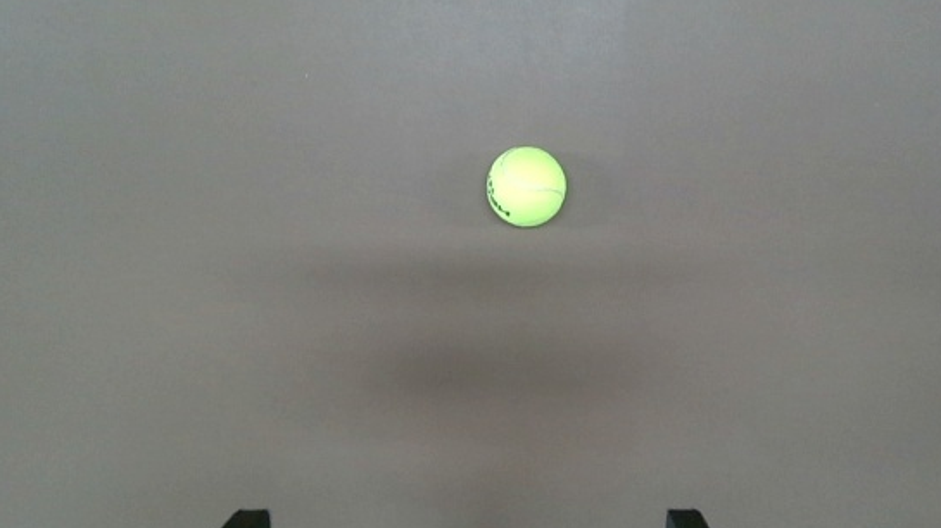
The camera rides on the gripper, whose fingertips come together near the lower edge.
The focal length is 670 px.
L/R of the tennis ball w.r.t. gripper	right
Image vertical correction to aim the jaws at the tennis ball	up
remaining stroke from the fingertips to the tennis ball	37.5 cm
